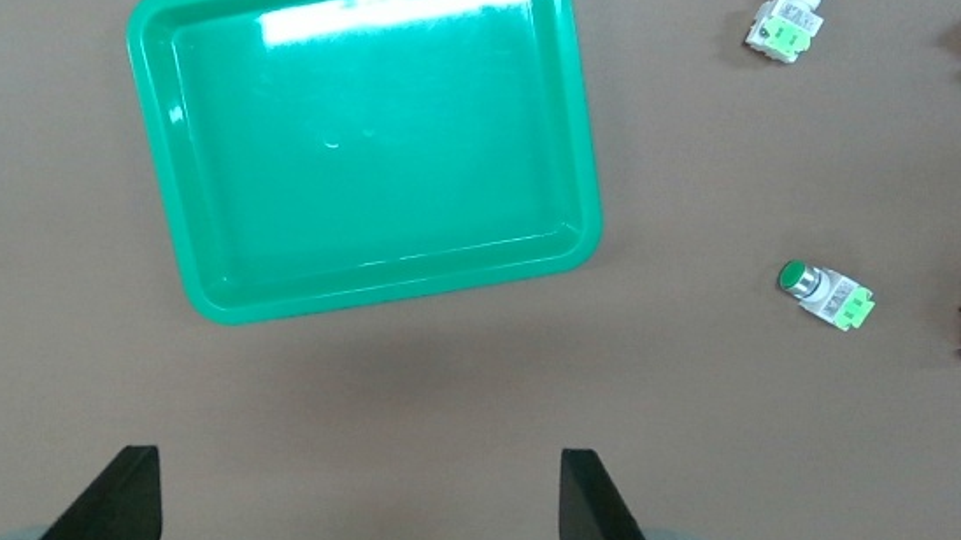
The gripper's remaining advance to be level with the green tray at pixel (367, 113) is thirty-nine centimetres.
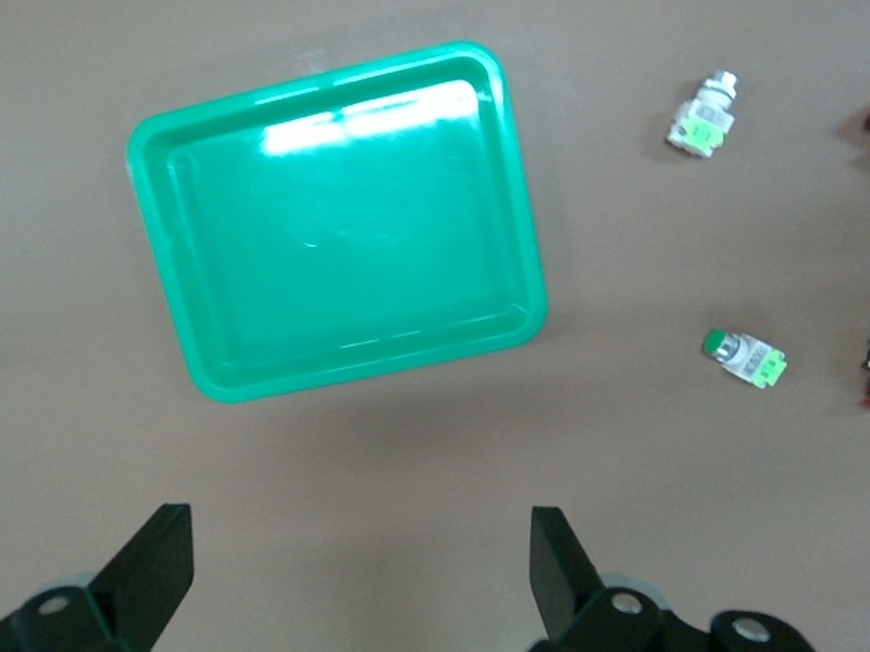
The gripper's remaining advance to be level with the green tray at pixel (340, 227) is thirty-eight centimetres.
